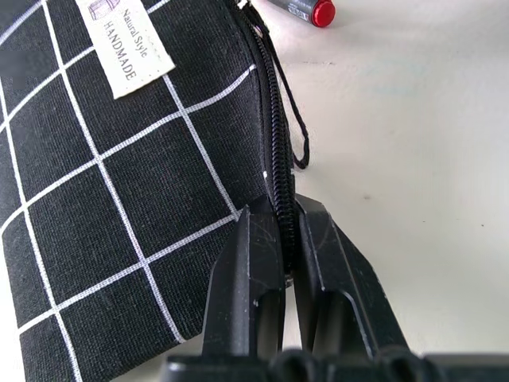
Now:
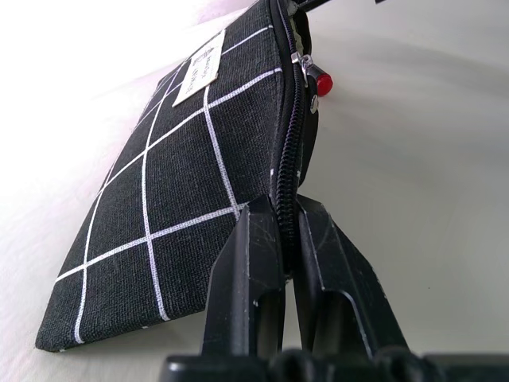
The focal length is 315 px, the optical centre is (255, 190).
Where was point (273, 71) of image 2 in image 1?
moved
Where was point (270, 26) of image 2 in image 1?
out of view
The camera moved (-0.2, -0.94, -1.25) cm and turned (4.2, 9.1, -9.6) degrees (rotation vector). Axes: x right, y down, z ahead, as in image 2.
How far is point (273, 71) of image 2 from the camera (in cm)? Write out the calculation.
Same point in image 1: it moved, so can't triangulate
Estimated depth ~ 11.9 cm
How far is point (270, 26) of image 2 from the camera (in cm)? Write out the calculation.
Same point in image 1: out of view, so can't triangulate
Estimated depth ~ 13.9 cm
